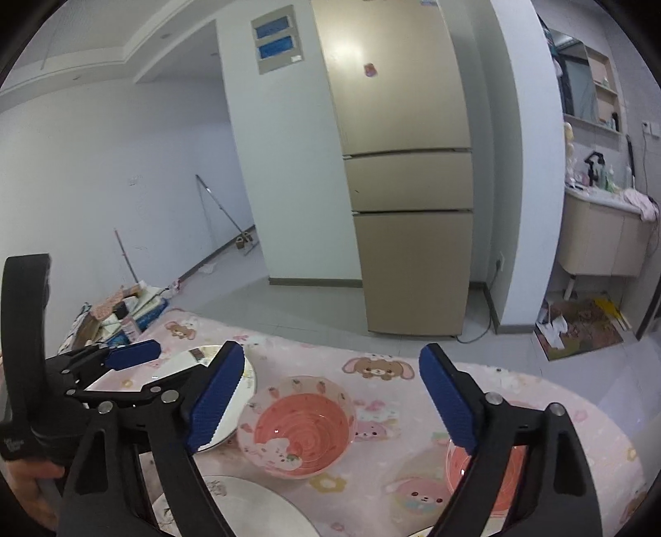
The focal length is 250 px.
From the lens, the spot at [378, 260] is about 1.14m away.
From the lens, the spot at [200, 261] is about 2.82m away.
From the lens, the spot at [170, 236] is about 2.38m away.
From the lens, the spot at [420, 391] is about 0.29m away.
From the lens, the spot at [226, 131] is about 2.89m away.
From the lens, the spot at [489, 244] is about 1.41m away.
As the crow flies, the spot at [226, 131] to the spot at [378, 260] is 3.06m.
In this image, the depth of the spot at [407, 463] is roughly 0.21m.
